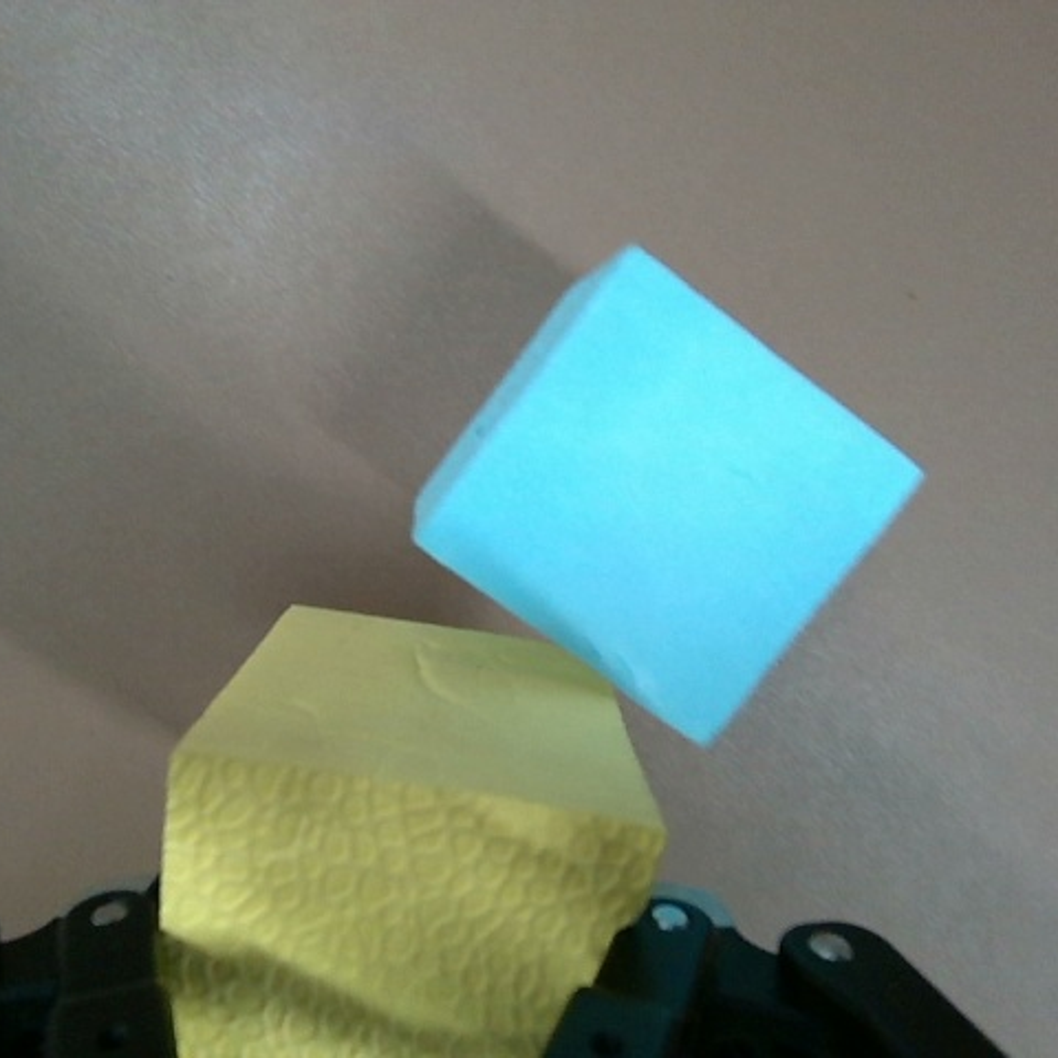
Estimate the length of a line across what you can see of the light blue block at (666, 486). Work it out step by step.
Physical size ≈ 5.6 cm
Opposite edges: (548, 636), (771, 354)
Size in the image = √((771 − 548)² + (636 − 354)²) = 360 px
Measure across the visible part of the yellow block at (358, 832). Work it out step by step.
Physical size ≈ 6.0 cm
Opposite edges: (166, 832), (662, 832)
Size in the image = 662 − 166 = 496 px
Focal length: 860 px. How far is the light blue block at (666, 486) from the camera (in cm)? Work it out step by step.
Distance = focal length × physical size / size in the image = 860 × 5.6 / 360 = 13.4 cm
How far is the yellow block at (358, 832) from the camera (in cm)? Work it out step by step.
Distance = focal length × physical size / size in the image = 860 × 6.0 / 496 = 10.4 cm
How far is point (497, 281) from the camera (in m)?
0.19
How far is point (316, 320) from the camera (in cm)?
18.8
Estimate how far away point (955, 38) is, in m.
0.18
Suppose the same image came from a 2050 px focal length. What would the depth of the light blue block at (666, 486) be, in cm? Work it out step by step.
Distance = focal length × physical size / size in the image = 2050 × 5.6 / 360 = 31.9 cm
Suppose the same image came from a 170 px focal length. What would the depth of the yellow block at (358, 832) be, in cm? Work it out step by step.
Distance = focal length × physical size / size in the image = 170 × 6.0 / 496 = 2.1 cm
